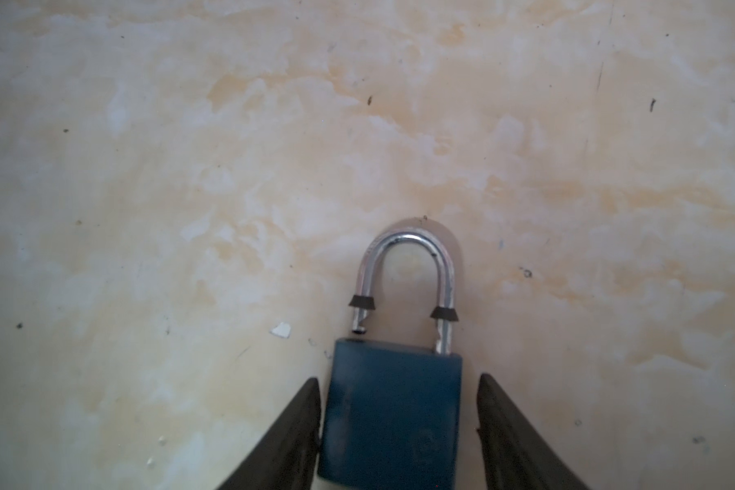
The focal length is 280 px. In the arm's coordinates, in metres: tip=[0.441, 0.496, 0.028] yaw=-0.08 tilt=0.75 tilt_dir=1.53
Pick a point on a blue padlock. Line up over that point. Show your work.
Blue padlock: pixel (392, 407)
Where the gripper would land: (394, 396)
Error right in the picture: about 0.000 m
Error up in the picture: about -0.001 m
Picture right, in the arm's axes = (cos(yaw), sin(yaw)) = (cos(-0.08), sin(-0.08)) = (0.997, -0.080)
Picture up, in the arm's axes = (-sin(yaw), cos(yaw)) = (0.080, 0.997)
Move = error right * picture right + error up * picture up = 0.000 * (0.997, -0.080) + (-0.001) * (0.080, 0.997) = (0.000, -0.001) m
Target = tip + move = (0.441, 0.496) + (0.000, -0.001) = (0.441, 0.495) m
Distance to move = sqrt(0.000^2 + (-0.001)^2) = 0.001 m
Already lined up (within 0.02 m)? 0.001 < 0.02, so yes
